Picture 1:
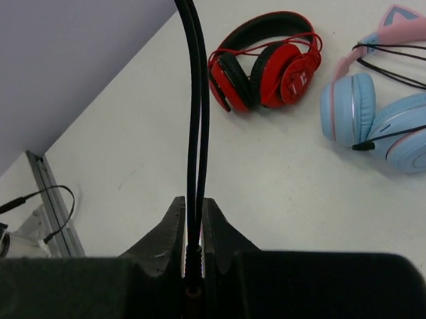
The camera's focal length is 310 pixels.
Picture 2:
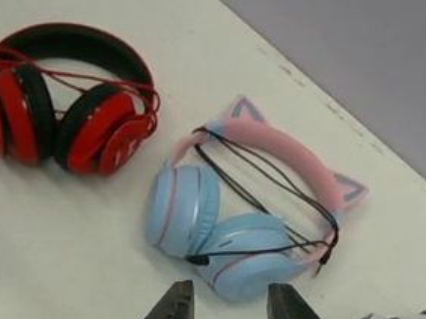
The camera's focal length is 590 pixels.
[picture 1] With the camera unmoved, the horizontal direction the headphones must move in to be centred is left.
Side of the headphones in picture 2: left.
